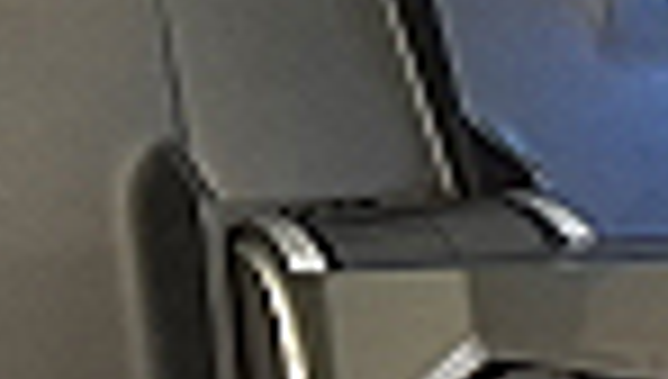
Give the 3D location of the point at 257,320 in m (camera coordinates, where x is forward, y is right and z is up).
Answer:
(0.381, -0.036, -0.060)

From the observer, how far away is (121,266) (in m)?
0.41

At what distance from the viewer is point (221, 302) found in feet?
1.28

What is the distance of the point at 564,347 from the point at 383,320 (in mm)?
87

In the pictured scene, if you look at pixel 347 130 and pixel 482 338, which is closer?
pixel 482 338

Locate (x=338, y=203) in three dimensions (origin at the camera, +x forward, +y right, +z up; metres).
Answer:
(0.514, 0.001, -0.008)

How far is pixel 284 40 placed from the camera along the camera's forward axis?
53.4 cm

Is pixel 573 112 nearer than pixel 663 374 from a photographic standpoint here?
No

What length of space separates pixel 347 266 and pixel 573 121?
10.83 inches

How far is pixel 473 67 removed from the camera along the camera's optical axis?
1.822 ft

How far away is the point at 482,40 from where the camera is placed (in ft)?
1.85

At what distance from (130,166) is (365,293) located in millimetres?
157

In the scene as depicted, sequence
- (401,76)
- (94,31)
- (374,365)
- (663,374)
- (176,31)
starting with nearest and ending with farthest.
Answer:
(663,374), (374,365), (94,31), (176,31), (401,76)

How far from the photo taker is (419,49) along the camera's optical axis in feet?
1.86

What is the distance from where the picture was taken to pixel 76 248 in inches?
15.96

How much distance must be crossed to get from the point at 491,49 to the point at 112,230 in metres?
0.29

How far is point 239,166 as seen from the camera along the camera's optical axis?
0.49 metres

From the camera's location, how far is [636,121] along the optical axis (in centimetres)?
60.8

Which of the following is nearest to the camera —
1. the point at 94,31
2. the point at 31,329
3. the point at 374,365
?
the point at 374,365

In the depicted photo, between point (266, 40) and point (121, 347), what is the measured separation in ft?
0.74

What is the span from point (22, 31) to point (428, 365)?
27.3 cm

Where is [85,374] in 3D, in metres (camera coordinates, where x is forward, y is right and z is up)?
(0.393, -0.121, -0.090)

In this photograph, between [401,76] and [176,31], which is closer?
[176,31]
